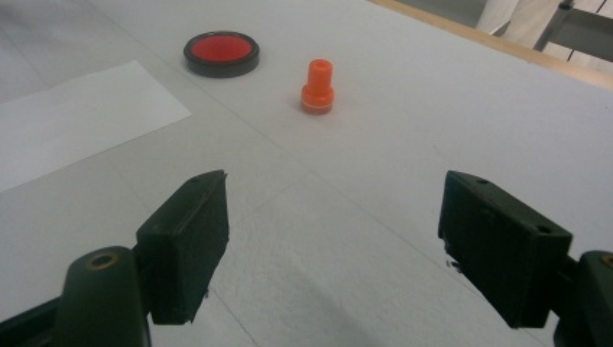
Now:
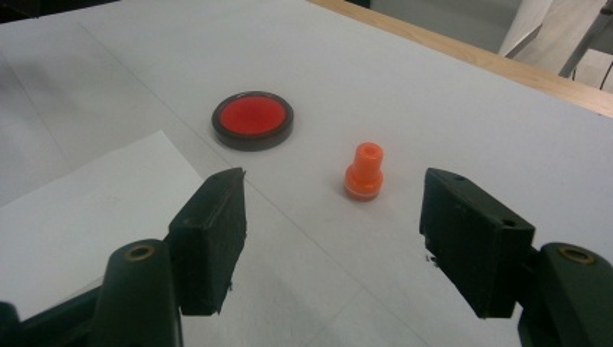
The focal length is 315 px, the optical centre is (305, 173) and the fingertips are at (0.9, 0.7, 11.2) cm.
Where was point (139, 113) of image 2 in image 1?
[115, 47]
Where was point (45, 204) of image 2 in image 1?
[24, 111]
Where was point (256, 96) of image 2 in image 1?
[225, 35]
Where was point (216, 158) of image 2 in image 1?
[187, 82]
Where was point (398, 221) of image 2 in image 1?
[346, 129]
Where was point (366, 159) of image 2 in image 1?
[317, 71]
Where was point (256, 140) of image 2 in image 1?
[223, 67]
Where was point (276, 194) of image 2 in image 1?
[240, 108]
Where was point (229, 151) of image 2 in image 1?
[199, 77]
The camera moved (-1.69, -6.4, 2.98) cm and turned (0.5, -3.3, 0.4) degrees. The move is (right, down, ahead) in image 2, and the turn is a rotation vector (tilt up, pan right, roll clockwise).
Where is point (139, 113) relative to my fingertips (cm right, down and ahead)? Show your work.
In image 1: (115, 47)
Lens distortion: small
Without the rotation = (115, 47) rotated by (-0.5, 3.3, -0.4) degrees = (139, 55)
Shift in y = 55 - 113 = -58 px
Pixels from centre = 55 - 173 = -118 px
Depth = (focal length * move down - pixels from centre * move ahead) / shift = (315 * (-6.4) - (-118) * 2.98) / (-58) = (-2016 - (-351.64)) / (-58) = -1664.36 / (-58) = 28.7 cm
Right of the camera = (x - centre x) * depth / focal length = (139 - 305) * 28.7 / 315 = -15.1 cm
Down from the camera = (y - centre y) * depth / focal length = (113 - 173) * 28.7 / 315 = -5.5 cm
From the fingertips = (right, down, depth) - fingertips = (-15.1, -5.5, 28.7) - (0.9, 0.7, 11.2) = (-16.0, -6.2, 17.5) cm
Between the fingers? no
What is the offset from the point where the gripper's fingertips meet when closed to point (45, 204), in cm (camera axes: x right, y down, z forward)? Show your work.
In image 1: (24, 111)
Lens distortion: small
Without the rotation = (24, 111) rotated by (-0.5, 3.3, -0.4) degrees = (55, 119)
Shift in y = 119 - 204 = -85 px
Pixels from centre = 119 - 173 = -54 px
Depth = (focal length * move down - pixels from centre * move ahead) / shift = (315 * (-6.4) - (-54) * 2.98) / (-85) = (-2016 - (-160.92)) / (-85) = -1855.08 / (-85) = 21.8 cm
Right of the camera: about -18.2 cm
Down from the camera: about 2.2 cm
From the fingertips = (right, down, depth) - fingertips = (-18.2, 2.2, 21.8) - (0.9, 0.7, 11.2) = (-19.1, 1.5, 10.6) cm
Between the fingers? no
